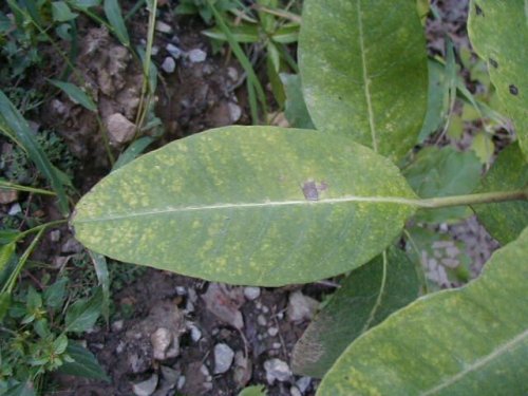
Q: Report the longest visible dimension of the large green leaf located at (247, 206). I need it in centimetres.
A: That's around 14.1 cm.
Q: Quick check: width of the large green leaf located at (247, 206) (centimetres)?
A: 6.5 cm, roughly.
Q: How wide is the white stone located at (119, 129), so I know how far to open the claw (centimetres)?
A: 1.4 cm, roughly.
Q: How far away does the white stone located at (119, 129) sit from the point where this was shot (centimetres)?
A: Roughly 53.0 cm from the viewpoint.
